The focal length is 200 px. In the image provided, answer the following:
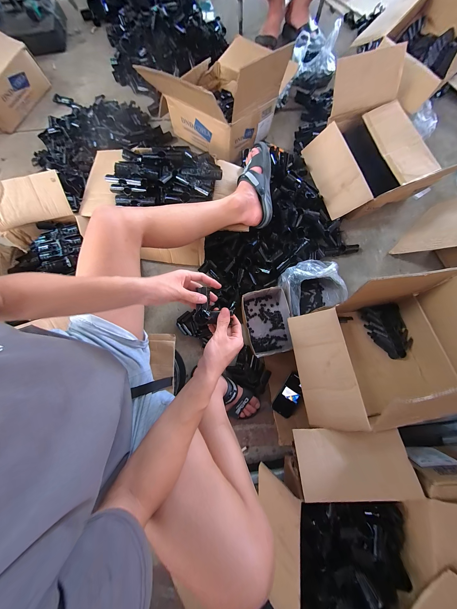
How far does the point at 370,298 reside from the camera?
55.3 centimetres

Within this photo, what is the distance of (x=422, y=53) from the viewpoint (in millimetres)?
787

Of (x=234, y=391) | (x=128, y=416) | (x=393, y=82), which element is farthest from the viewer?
(x=393, y=82)

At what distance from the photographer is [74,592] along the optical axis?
0.543 ft

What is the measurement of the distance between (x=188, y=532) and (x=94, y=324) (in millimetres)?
434

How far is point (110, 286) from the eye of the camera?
14.41 inches

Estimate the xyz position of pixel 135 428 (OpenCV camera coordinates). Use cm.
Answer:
(-19.1, 25.4, 41.2)

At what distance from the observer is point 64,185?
2.568 ft

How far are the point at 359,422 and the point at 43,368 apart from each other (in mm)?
633

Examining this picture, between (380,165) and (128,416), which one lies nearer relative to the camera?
(128,416)

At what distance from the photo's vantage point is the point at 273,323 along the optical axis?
733 millimetres

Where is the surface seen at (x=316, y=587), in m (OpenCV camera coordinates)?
(0.201, 0.646, 0.458)

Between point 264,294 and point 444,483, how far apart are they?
2.087 feet

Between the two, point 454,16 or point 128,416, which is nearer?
point 128,416

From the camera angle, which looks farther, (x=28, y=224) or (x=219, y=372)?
(x=28, y=224)

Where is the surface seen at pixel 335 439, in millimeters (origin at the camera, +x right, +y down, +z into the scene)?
(268, 337, 500)

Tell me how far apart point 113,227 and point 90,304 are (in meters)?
0.212

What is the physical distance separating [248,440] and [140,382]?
440mm

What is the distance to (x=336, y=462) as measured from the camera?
466mm

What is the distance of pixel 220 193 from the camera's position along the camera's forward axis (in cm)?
68.3

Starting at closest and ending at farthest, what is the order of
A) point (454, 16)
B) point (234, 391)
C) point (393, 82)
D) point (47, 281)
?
point (47, 281)
point (234, 391)
point (393, 82)
point (454, 16)

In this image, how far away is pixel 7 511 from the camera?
0.161m

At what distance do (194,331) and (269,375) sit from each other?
301 mm
